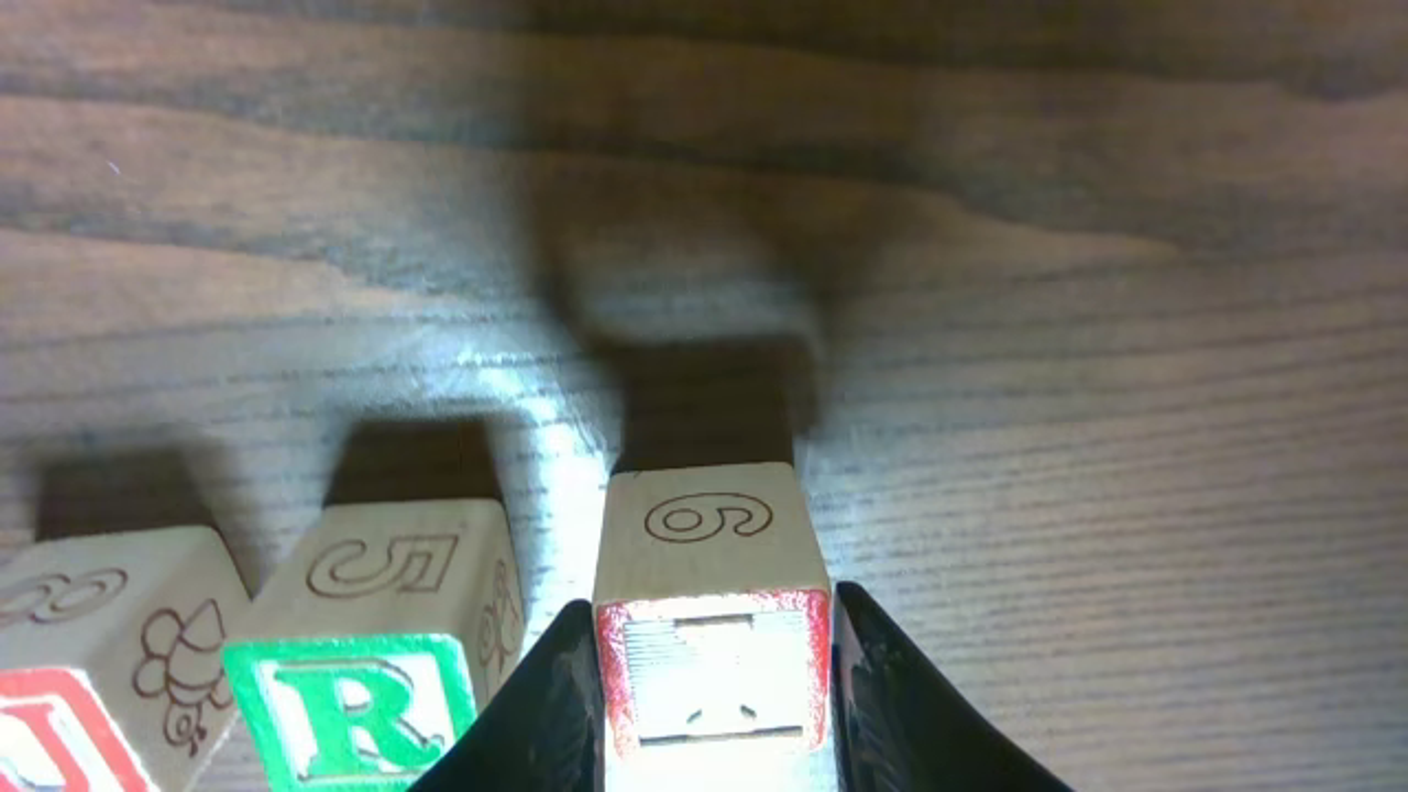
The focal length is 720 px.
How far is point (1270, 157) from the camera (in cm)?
9.7
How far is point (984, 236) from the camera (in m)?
0.100
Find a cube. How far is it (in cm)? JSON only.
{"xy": [379, 636], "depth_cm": 8.8}
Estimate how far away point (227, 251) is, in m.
0.097
